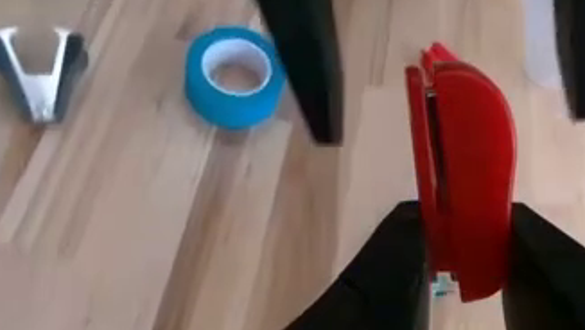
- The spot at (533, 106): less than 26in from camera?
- yep
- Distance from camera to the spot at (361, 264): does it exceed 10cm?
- nope
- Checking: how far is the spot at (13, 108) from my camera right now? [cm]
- approx. 36.6cm
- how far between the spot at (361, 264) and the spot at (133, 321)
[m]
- approx. 0.269m
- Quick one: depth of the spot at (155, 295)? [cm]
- approx. 33.3cm
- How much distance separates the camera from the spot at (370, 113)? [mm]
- approx. 408mm
